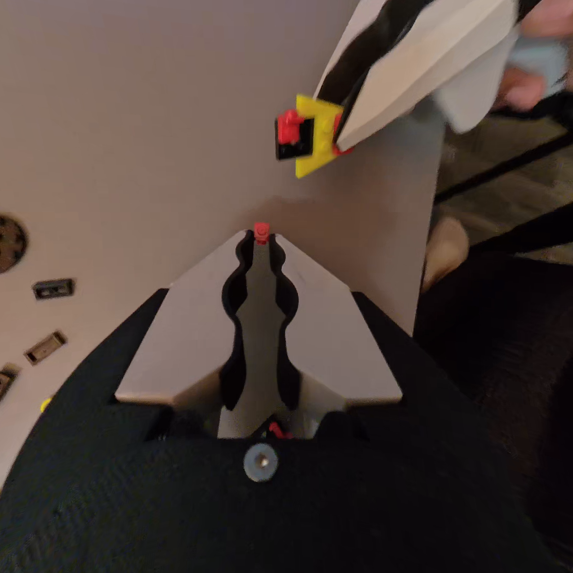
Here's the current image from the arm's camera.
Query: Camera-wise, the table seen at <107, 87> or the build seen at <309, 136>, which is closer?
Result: The build.
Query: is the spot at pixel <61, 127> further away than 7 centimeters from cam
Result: Yes.
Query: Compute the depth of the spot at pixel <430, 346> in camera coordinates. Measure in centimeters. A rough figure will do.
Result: Around 21 centimeters.
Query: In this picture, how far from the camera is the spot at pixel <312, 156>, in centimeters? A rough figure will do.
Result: Around 12 centimeters.
